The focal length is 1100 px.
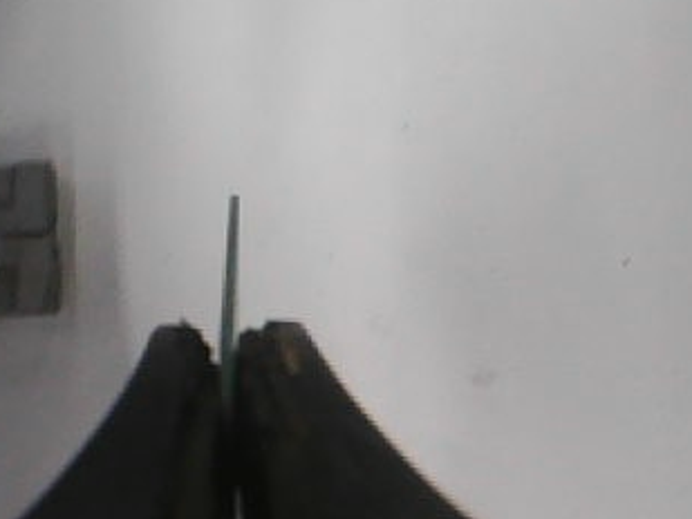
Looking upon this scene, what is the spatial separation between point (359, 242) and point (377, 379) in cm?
3.5

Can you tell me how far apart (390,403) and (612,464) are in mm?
55

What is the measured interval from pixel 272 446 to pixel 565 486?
0.202m

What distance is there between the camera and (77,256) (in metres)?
0.284

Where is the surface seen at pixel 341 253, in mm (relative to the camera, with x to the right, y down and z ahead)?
(-1, -2, 290)

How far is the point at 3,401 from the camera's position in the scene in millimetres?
276

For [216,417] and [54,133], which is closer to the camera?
[216,417]

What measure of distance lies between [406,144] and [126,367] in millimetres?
95

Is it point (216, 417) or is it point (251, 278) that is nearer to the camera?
point (216, 417)

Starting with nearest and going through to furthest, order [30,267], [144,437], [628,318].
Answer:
[144,437] → [30,267] → [628,318]

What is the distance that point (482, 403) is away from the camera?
0.938 feet

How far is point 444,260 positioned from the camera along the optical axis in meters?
0.292

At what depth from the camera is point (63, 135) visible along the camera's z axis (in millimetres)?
291

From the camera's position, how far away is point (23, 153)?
0.947 ft

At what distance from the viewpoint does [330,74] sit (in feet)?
0.984

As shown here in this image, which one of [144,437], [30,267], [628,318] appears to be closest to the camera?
[144,437]

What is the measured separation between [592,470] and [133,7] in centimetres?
17.0

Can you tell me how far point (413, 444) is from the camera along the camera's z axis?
0.282m

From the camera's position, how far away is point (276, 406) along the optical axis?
0.331ft

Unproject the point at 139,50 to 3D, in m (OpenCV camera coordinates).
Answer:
(-0.057, -0.058, 0.297)

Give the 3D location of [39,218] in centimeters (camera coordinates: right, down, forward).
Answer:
(-7.8, -1.0, 27.3)

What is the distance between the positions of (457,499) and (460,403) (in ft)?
0.075

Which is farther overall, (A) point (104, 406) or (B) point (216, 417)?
(A) point (104, 406)
